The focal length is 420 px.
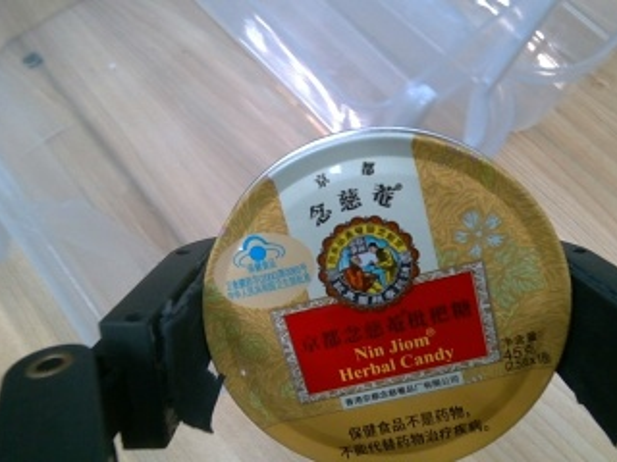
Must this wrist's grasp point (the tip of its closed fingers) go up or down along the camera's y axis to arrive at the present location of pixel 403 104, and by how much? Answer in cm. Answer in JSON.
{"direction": "up", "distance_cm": 9.3}

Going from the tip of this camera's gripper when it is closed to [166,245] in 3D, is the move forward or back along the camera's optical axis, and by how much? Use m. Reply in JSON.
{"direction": "forward", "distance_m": 0.151}

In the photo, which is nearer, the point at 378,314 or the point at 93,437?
the point at 93,437

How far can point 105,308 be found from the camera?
0.253 meters

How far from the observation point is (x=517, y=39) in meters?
0.297

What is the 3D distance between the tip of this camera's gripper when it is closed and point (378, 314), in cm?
4.5

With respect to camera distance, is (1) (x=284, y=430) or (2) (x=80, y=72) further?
(2) (x=80, y=72)

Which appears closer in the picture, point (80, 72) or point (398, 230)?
point (398, 230)

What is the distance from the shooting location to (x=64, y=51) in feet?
1.044

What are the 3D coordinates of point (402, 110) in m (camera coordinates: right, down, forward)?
(0.064, -0.082, 0.282)

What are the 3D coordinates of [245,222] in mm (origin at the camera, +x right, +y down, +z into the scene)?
(-10, -1, 67)

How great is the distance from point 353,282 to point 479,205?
2.3 centimetres

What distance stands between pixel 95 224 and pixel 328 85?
178 mm

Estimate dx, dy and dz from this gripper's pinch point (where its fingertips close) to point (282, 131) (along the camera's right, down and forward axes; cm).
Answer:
(-3.4, -7.3, 17.1)

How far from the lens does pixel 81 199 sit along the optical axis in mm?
277

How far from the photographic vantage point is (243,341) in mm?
71

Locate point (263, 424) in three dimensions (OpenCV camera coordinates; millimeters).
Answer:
(-8, 34, 75)

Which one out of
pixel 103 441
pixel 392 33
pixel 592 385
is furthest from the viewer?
pixel 392 33

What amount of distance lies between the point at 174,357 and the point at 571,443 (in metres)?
0.235

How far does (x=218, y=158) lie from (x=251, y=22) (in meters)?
0.116

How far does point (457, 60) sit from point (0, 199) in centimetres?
28.2

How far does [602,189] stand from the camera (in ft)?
0.841

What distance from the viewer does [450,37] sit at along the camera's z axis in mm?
301

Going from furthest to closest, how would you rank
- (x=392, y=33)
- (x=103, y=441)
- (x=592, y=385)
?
(x=392, y=33), (x=592, y=385), (x=103, y=441)

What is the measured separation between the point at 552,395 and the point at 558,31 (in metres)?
0.258

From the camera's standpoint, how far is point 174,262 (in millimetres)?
83

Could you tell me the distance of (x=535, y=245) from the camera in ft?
0.209
